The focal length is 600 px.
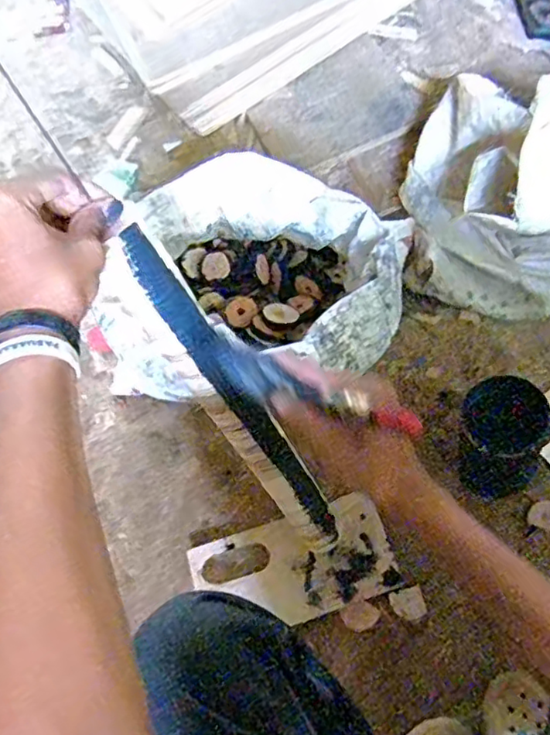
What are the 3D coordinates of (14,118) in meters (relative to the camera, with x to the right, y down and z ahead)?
(-0.469, -0.453, 1.211)

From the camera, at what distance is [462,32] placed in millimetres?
1188

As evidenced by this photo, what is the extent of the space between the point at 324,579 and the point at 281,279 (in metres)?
0.408

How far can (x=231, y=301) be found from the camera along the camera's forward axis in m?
0.835

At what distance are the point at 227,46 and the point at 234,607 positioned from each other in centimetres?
98.1

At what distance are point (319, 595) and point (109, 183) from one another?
778 millimetres

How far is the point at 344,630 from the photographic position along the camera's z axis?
2.260ft

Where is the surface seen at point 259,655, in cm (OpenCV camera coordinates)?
(-0.9, 20.7, 42.0)

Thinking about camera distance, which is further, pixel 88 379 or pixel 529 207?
pixel 88 379

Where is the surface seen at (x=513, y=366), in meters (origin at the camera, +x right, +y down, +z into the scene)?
(0.350, 0.001, 0.837)

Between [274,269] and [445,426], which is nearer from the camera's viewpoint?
[445,426]

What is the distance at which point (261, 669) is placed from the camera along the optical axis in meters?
0.414

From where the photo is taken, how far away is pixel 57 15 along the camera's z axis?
136.5cm

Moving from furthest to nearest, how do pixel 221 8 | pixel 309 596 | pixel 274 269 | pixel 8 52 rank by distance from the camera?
pixel 8 52, pixel 221 8, pixel 274 269, pixel 309 596

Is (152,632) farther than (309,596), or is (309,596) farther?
(309,596)

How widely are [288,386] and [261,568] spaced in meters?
0.351

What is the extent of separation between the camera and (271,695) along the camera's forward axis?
40.6 centimetres

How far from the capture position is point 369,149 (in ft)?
3.447

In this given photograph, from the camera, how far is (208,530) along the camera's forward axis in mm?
785

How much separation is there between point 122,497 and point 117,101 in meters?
0.769

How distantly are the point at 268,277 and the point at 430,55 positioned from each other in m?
0.653

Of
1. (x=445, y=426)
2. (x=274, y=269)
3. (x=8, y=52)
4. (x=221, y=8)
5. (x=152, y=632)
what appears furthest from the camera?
(x=8, y=52)

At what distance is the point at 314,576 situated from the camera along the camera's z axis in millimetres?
719
